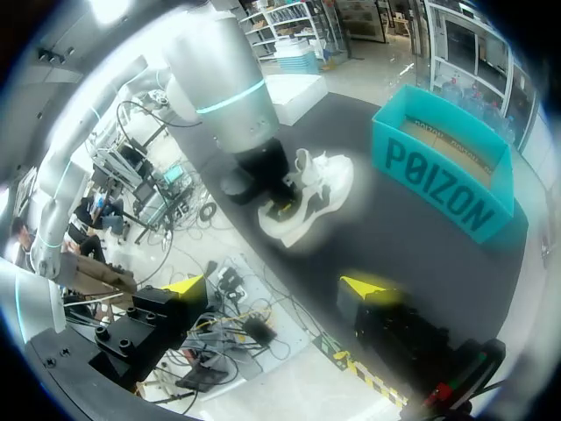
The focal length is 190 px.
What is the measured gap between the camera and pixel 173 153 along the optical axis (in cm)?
279.2

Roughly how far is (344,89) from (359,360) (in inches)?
108.93

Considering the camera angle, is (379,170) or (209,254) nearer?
(379,170)

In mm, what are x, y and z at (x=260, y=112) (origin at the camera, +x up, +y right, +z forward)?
(122, -17, 203)

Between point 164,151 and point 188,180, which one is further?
point 164,151

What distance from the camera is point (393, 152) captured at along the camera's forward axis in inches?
13.99

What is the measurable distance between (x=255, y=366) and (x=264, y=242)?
86.1 centimetres

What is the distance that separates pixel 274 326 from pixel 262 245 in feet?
2.46

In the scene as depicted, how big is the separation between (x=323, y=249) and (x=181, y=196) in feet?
6.33

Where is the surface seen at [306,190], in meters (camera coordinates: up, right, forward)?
(0.045, 0.066, 0.379)

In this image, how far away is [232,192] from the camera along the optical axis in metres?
0.29

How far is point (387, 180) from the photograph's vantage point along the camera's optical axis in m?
0.42

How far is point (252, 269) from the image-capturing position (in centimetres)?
117.6

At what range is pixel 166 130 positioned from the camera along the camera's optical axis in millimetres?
3794

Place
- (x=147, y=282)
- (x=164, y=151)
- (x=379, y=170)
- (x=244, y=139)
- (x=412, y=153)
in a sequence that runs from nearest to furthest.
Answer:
(x=244, y=139)
(x=412, y=153)
(x=379, y=170)
(x=147, y=282)
(x=164, y=151)

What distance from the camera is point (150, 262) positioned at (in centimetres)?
174.6

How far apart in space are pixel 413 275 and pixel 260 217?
367 mm

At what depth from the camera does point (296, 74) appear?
699mm

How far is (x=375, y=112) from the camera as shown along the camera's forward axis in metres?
0.55

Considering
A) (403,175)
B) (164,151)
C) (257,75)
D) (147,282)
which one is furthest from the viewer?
(164,151)

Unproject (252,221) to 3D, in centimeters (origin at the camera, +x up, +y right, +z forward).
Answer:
(-2.5, -6.4, 52.1)

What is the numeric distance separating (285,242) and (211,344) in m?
0.88

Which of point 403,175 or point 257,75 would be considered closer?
point 257,75
